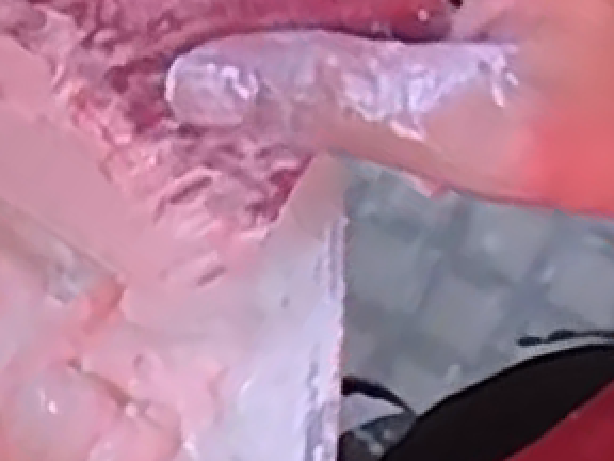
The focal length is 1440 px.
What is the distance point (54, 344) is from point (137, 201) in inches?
2.40

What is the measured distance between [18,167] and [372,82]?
8.2 cm

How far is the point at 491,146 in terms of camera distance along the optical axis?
0.832ft

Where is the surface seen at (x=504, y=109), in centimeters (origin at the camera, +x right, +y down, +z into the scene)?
(3.4, -2.1, 25.1)

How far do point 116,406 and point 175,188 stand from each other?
0.072 m

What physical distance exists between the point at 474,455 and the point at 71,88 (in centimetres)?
110.7

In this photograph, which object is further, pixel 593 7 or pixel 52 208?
pixel 52 208

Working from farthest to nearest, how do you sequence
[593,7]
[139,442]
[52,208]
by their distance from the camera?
[139,442]
[52,208]
[593,7]

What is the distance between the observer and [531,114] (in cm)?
25.1

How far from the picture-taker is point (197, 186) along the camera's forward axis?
1.009 ft

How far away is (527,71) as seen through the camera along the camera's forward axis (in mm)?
252

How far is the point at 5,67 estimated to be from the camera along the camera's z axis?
0.272 metres

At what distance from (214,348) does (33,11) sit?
127 millimetres

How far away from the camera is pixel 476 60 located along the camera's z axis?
0.256 m

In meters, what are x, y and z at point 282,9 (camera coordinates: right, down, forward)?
(-0.004, -0.041, 0.265)

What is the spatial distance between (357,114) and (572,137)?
38 millimetres

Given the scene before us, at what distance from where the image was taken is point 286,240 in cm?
36.4

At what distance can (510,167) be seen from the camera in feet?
0.839

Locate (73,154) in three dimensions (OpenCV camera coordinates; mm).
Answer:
(-48, -15, 293)

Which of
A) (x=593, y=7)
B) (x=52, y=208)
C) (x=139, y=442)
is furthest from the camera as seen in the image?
(x=139, y=442)

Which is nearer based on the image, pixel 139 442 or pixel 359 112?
pixel 359 112

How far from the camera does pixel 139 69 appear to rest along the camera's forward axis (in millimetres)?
278
